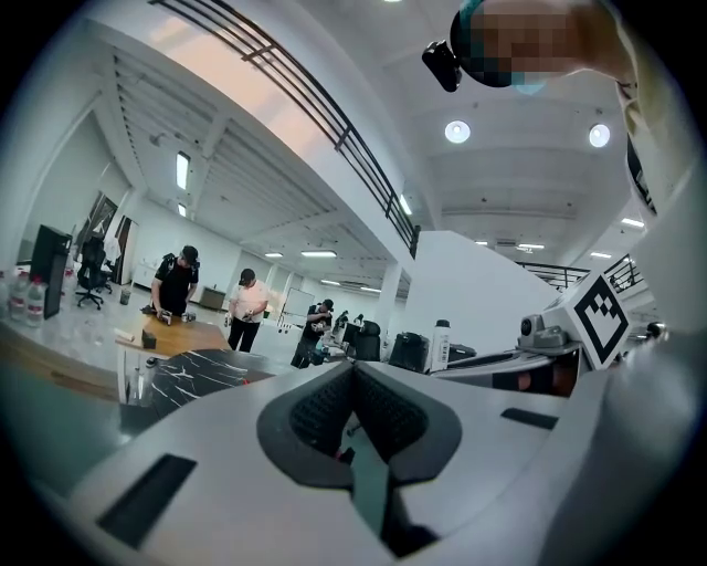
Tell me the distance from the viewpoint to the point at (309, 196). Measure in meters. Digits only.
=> 2.37
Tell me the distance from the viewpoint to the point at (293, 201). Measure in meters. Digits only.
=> 2.60
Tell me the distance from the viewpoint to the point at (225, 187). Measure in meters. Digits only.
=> 2.41
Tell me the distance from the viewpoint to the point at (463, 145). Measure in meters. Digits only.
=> 3.05
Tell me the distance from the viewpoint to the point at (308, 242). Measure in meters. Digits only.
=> 4.18
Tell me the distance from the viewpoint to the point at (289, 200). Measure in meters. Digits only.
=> 2.59
